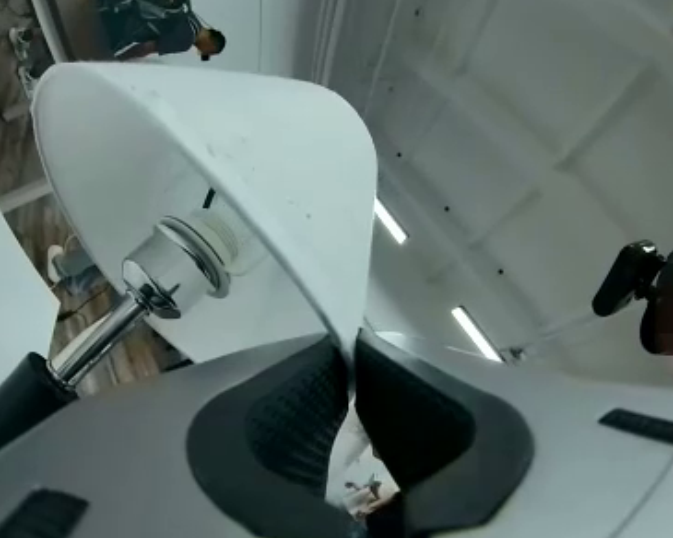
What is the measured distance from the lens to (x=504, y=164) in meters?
2.58

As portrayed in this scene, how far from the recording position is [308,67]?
10.306 feet

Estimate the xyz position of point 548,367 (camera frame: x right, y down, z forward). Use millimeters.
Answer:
(2816, 1502, 3323)

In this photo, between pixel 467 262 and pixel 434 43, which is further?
pixel 467 262

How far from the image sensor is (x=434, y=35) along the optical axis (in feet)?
7.58

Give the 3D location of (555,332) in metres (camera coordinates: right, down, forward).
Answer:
(2.674, 0.937, 3.018)

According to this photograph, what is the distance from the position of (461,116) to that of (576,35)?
1.50m

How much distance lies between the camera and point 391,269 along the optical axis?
428.7cm

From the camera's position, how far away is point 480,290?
11.809ft

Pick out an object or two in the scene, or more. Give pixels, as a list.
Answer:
- shade [216,163]
- bulb socket [187,255]

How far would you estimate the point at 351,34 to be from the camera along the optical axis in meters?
2.70

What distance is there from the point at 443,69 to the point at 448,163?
1179 millimetres

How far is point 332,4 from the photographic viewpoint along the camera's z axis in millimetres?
2005

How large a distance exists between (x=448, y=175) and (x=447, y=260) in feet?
3.94

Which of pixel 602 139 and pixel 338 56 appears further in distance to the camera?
pixel 338 56

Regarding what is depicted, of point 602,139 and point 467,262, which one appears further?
point 467,262

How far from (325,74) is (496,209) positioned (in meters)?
2.61

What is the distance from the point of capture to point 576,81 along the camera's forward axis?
153.0 cm
